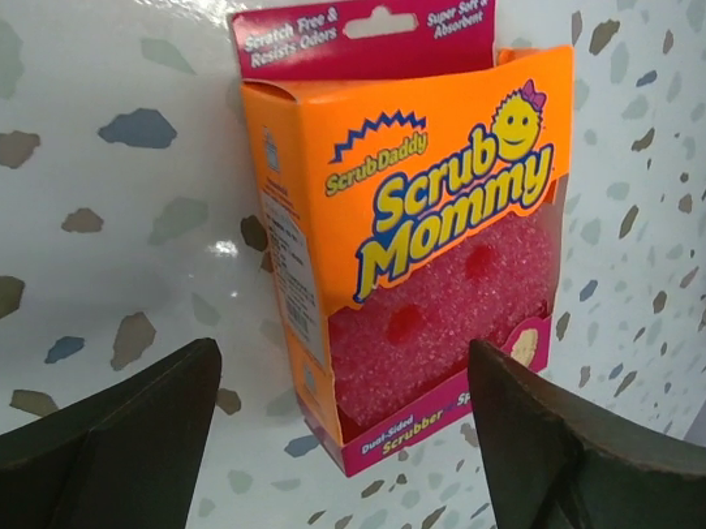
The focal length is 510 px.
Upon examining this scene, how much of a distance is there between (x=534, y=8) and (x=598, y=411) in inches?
6.55

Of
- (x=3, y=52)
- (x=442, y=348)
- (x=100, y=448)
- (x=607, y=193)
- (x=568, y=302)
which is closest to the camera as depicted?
(x=100, y=448)

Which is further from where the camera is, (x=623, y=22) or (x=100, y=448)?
(x=623, y=22)

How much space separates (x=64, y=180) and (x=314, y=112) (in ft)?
0.235

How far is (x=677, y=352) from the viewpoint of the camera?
1.323ft

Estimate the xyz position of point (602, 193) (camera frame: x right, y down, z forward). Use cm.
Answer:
(13.3, -3.8, 26.5)

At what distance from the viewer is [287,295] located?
17.3 cm

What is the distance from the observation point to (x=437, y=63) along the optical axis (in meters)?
0.182

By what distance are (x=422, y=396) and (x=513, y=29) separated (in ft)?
0.474

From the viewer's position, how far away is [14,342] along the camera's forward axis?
0.147 m

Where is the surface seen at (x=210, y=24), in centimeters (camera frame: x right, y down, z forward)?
(-3.9, -6.6, 14.1)

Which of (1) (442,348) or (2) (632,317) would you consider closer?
(1) (442,348)

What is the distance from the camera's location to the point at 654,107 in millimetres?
260

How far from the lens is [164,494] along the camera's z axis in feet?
0.357

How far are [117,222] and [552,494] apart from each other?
0.131m

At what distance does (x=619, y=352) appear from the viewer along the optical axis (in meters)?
0.348

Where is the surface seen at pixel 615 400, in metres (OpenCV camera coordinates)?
(0.199, 0.103, 0.375)

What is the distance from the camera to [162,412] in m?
0.108

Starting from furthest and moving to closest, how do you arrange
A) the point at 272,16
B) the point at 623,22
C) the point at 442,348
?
the point at 623,22 > the point at 442,348 > the point at 272,16

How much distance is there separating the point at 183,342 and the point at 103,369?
25 millimetres

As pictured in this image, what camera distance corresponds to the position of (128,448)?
92 mm

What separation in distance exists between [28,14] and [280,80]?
0.213 feet

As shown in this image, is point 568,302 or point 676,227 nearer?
point 568,302
